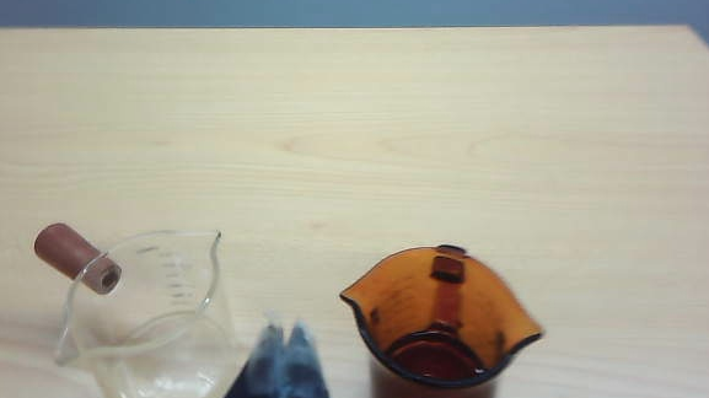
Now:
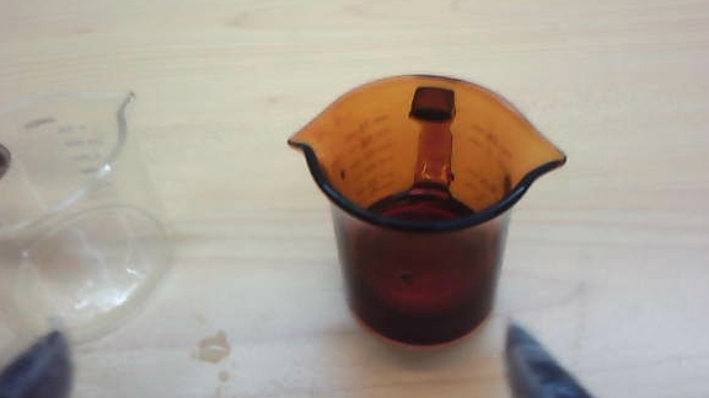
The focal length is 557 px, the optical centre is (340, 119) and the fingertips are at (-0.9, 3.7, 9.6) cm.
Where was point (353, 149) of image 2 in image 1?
[386, 300]
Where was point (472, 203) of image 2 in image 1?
[474, 347]
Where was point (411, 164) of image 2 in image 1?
[428, 311]
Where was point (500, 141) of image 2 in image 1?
[497, 309]
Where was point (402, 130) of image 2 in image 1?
[423, 286]
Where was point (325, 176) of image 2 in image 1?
[364, 323]
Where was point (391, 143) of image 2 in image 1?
[414, 295]
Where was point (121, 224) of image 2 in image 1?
[196, 334]
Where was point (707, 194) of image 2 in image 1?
[665, 351]
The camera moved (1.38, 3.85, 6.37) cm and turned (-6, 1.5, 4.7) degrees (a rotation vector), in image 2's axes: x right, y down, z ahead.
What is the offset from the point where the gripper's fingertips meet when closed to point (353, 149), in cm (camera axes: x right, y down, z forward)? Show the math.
Match in image 1: (386, 300)
Lens distortion: small
Corrected for the turn = (386, 300) rotated by (6, -1.5, -4.7) degrees = (382, 234)
Shift in y = 234 − 149 = 85 px
Pixels from centre = 234 − 119 = 115 px
Depth = (focal length × move down − pixels from centre × move ahead) ÷ shift = (557 × 3.85 − 115 × 6.37) ÷ 85 = (2144.45 − 732.55) ÷ 85 = 1411.9 ÷ 85 = 16.6 cm
Right of the camera = (x − centre x) × depth ÷ focal length = (353 − 340) × 16.6 ÷ 557 = 0.4 cm
Down from the camera = (y − centre y) × depth ÷ focal length = (149 − 119) × 16.6 ÷ 557 = 0.9 cm
Offset = (right, down, depth) − fingertips = (0.4, 0.9, 16.6) − (-0.9, 3.7, 9.6) = (1.3, -2.8, 7.0) cm
Between the fingers? no
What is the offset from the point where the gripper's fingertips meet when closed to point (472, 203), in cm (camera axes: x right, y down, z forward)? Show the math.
Match in image 1: (474, 347)
Lens distortion: small
Corrected for the turn = (474, 347) rotated by (6, -1.5, -4.7) degrees = (469, 270)
Shift in y = 270 − 203 = 67 px
Pixels from centre = 270 − 119 = 151 px
Depth = (focal length × move down − pixels from centre × move ahead) ÷ shift = (557 × 3.85 − 151 × 6.37) ÷ 67 = (2144.45 − 961.87) ÷ 67 = 1182.58 ÷ 67 = 17.7 cm
Right of the camera = (x − centre x) × depth ÷ focal length = (472 − 340) × 17.7 ÷ 557 = 4.2 cm
Down from the camera = (y − centre y) × depth ÷ focal length = (203 − 119) × 17.7 ÷ 557 = 2.7 cm
Offset = (right, down, depth) − fingertips = (4.2, 2.7, 17.7) − (-0.9, 3.7, 9.6) = (5.1, -1.0, 8.1) cm
Between the fingers? no
